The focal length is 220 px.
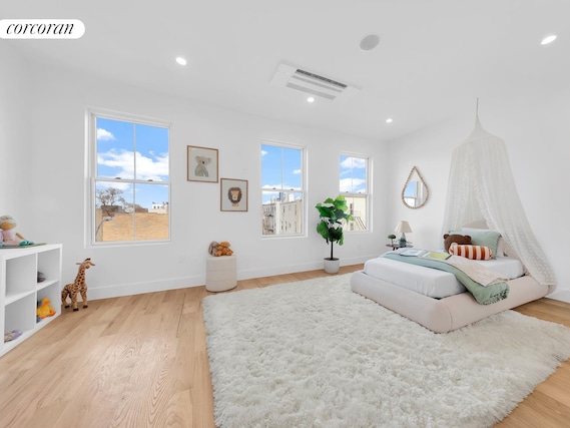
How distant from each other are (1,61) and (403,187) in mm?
5875

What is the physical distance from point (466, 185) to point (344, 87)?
2356 millimetres

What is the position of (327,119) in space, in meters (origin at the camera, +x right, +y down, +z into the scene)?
(0.79, -1.70, 3.89)

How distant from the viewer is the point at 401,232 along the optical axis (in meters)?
4.11

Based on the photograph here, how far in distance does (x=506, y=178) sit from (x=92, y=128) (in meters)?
5.52

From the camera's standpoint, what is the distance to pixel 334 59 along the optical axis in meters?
2.36

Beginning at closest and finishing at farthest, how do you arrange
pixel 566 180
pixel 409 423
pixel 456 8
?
pixel 409 423 → pixel 456 8 → pixel 566 180

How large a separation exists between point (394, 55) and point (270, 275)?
3467 mm

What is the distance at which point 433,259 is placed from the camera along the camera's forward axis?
2.31 meters

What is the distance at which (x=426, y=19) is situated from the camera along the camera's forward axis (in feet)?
5.96

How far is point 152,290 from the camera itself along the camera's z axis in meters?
3.12

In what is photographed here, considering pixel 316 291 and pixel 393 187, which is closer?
pixel 316 291

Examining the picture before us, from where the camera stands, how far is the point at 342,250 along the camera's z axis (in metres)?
4.46

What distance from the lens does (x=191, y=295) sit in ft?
9.84

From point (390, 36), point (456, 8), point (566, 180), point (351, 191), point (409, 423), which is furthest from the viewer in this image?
point (351, 191)

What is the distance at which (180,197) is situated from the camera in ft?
10.8

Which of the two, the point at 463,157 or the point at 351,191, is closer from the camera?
the point at 463,157

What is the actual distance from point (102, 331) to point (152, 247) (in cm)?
122

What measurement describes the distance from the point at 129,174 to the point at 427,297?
3914mm

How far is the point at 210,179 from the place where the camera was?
11.3 feet

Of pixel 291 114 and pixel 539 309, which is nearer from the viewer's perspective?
pixel 539 309

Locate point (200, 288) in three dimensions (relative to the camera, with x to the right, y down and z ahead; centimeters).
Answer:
(-122, 110, 328)

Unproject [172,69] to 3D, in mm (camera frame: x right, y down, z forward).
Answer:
(-1314, -1713, 2662)
